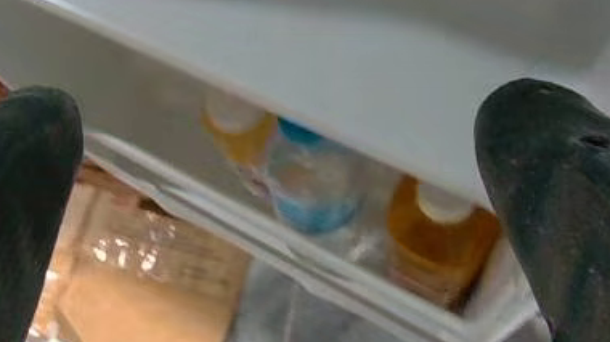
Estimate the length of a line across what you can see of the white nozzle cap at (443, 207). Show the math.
Physical span: about 2.9 cm
Edges: (417, 196), (465, 217)
Apparent span = sqrt((465 - 417)^2 + (217 - 196)^2) = 52 px
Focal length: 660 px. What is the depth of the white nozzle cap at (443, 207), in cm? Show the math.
Distance = focal length * physical span / apparent span = 660 * 2.9 / 52 = 36.8 cm
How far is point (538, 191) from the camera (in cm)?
8.1
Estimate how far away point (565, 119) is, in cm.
8.1
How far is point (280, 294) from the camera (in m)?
0.77
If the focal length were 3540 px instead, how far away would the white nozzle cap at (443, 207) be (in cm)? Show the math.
Distance = focal length * physical span / apparent span = 3540 * 2.9 / 52 = 197.4 cm
